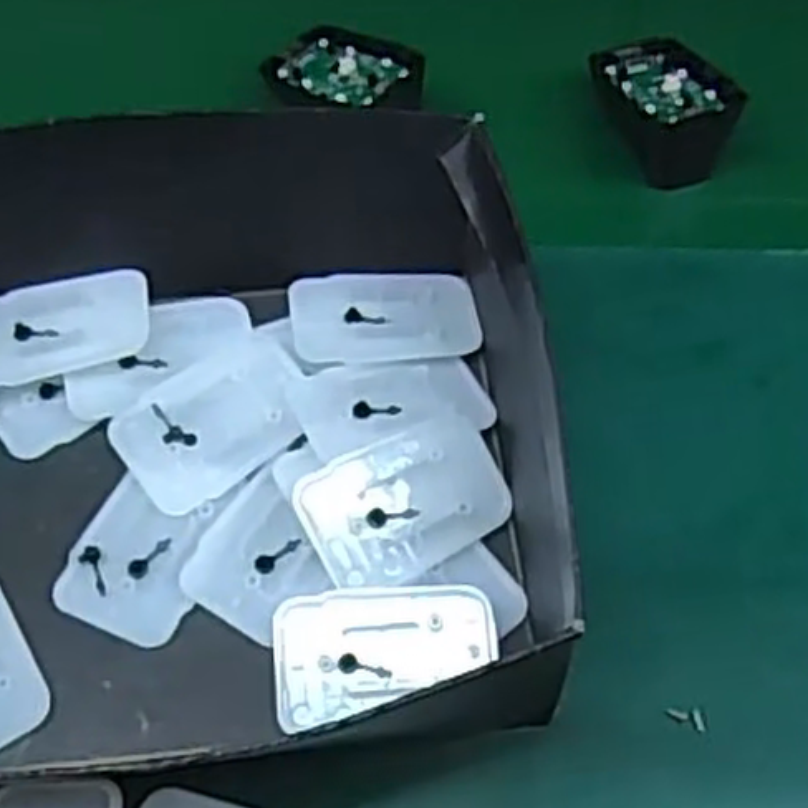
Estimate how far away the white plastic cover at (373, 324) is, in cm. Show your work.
Endpoints: (290, 324), (478, 314)
Physical size ≈ 7.1 cm
Apparent size = √((478 − 290)² + (324 − 314)²) = 188 px
Focal length ≈ 1180 px
Distance = focal length × physical size / apparent size = 1180 × 7.1 / 188 = 44.6 cm
